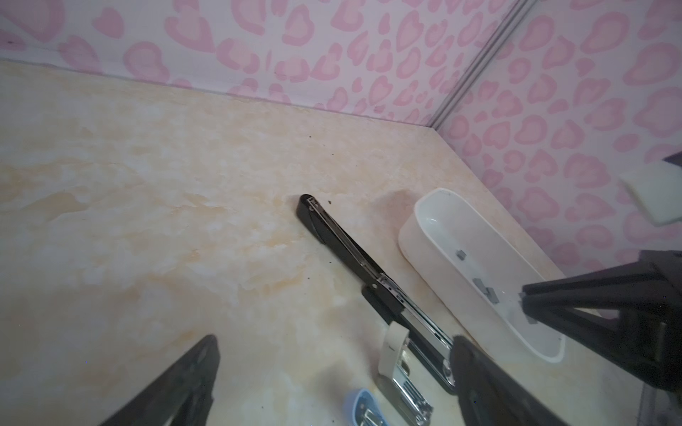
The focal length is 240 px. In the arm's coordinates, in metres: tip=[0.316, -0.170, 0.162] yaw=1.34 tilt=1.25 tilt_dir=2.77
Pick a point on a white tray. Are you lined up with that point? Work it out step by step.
White tray: pixel (444, 228)
Spot straight below the gripper: (255, 405)
Gap right in the picture ~ 0.296 m
Gap up in the picture ~ 0.260 m
Picture right, in the arm's axes = (cos(yaw), sin(yaw)) = (cos(1.34), sin(1.34)) = (0.229, 0.973)
Picture up, in the arm's axes = (-sin(yaw), cos(yaw)) = (-0.973, 0.229)
Move = gap right * picture right + gap up * picture up = 0.296 * (0.229, 0.973) + 0.260 * (-0.973, 0.229) = (-0.185, 0.348) m
New position = tip + move = (0.316, -0.170) + (-0.185, 0.348) = (0.131, 0.178) m
Distance to move = sqrt((-0.185)**2 + 0.348**2) = 0.394 m
Lined up (within 0.02 m)? 0.394 >= 0.02, so no
